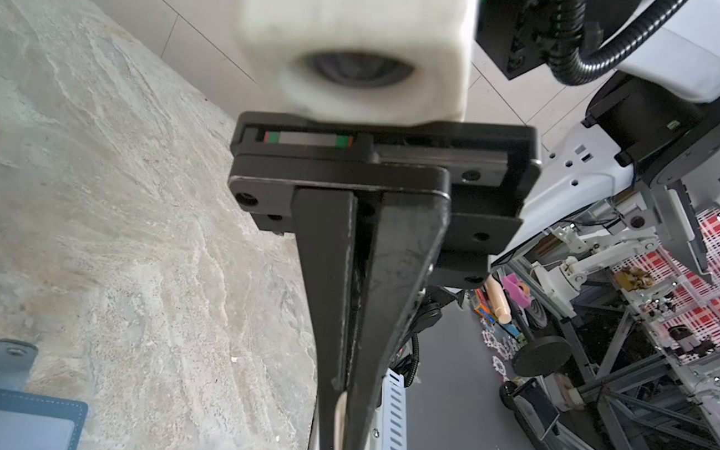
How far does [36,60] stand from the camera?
1.379 ft

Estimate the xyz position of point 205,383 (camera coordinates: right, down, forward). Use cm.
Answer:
(-14.2, 13.6, 31.9)

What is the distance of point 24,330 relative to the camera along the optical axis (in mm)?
249

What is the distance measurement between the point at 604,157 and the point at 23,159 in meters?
0.53

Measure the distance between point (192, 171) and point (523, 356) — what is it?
2.300ft

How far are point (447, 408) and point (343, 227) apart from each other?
523 mm

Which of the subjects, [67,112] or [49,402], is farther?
[67,112]

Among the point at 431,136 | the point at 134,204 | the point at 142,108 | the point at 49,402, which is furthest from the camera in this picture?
the point at 142,108

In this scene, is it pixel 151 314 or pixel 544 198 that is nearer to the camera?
pixel 151 314

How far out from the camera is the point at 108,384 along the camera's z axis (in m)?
0.27

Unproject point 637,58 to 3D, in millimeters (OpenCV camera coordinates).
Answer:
(159, -88, 239)

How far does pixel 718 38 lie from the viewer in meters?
0.24

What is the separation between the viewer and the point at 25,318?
0.26 metres

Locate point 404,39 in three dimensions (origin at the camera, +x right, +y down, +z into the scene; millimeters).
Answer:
(5, -22, 51)

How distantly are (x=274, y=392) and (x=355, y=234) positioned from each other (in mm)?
305

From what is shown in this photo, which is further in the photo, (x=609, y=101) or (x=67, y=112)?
(x=67, y=112)

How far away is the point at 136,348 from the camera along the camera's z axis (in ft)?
0.97

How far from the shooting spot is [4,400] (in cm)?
21.3

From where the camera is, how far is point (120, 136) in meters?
0.44

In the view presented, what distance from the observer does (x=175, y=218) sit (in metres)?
0.41

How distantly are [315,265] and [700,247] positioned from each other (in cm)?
77.9

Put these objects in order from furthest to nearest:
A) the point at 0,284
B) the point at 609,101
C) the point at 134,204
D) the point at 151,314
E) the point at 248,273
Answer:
the point at 248,273 → the point at 134,204 → the point at 609,101 → the point at 151,314 → the point at 0,284

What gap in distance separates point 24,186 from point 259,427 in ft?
0.97
